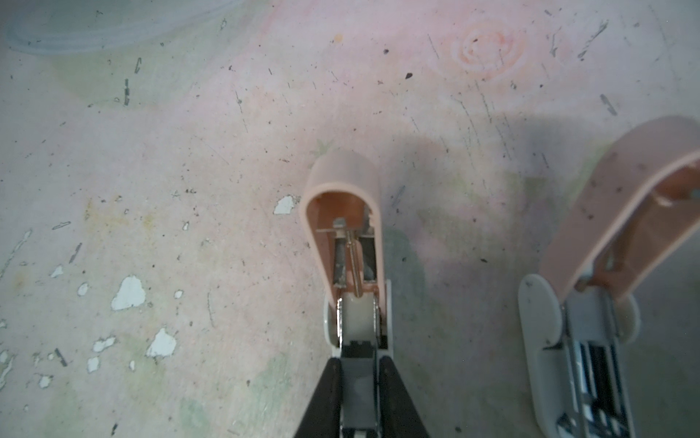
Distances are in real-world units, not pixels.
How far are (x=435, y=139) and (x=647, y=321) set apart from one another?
11.9 centimetres

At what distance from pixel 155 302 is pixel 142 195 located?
6.3 centimetres

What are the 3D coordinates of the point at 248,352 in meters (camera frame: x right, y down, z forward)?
(-0.054, 0.058, 0.124)

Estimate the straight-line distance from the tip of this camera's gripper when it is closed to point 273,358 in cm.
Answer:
4.9

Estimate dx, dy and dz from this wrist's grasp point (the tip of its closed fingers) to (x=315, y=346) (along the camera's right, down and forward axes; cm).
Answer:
(-1.9, 0.3, 2.6)

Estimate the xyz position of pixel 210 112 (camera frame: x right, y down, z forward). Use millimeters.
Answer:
(-93, -70, 157)

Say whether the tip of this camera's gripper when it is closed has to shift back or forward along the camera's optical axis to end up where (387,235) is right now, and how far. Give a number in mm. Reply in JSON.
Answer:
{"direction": "forward", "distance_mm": 32}

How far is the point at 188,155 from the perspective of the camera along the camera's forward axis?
153 mm

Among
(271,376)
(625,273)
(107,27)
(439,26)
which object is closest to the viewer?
(625,273)

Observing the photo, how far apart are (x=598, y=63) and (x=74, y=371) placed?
1.058 ft

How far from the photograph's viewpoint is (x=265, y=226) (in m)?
0.137

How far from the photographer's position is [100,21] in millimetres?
188

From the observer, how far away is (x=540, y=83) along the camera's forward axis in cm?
13.2

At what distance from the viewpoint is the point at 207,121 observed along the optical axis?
0.156m

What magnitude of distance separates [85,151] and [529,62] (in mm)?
281

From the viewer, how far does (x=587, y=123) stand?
0.409 feet

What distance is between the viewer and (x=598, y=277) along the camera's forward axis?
3.53 inches

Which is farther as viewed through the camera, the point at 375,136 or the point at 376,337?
the point at 375,136

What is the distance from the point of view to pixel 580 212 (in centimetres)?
7.8

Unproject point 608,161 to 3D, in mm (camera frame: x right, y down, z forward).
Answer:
(70, -18, 68)

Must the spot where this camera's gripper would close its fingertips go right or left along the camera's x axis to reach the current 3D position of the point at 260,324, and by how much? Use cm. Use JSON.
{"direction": "left", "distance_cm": 4.8}

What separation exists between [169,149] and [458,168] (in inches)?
6.87

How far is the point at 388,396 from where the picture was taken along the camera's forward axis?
0.240ft

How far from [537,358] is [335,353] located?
0.270 feet

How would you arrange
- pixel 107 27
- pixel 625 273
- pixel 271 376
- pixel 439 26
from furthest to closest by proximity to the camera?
pixel 107 27 > pixel 439 26 > pixel 271 376 > pixel 625 273

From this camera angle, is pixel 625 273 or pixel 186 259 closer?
pixel 625 273

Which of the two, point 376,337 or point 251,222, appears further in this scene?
point 251,222
